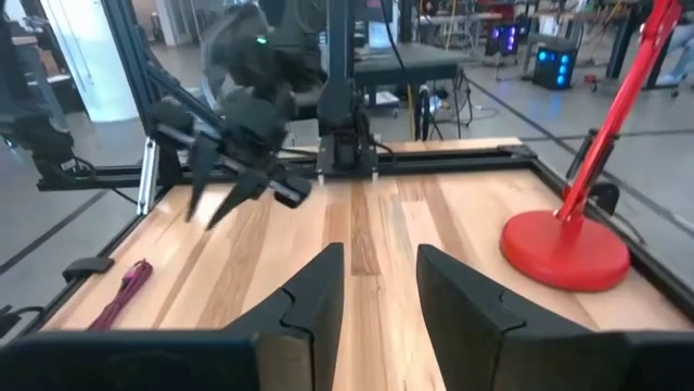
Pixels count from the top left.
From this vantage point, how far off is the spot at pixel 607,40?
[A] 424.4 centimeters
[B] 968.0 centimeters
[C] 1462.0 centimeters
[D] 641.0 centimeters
[A] 424.4 centimeters
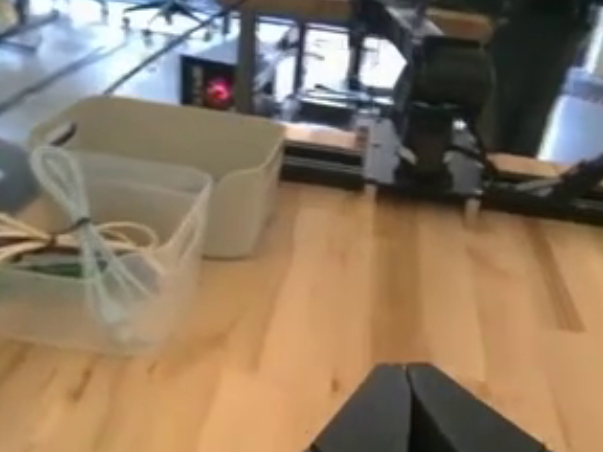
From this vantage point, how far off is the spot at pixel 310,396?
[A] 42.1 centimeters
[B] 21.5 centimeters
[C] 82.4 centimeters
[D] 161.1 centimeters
[A] 42.1 centimeters
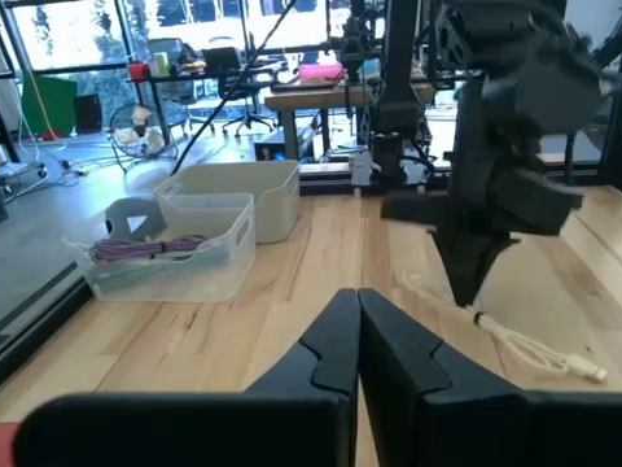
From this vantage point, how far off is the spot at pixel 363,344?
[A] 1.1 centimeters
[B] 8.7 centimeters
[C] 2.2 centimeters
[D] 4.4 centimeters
[B] 8.7 centimeters
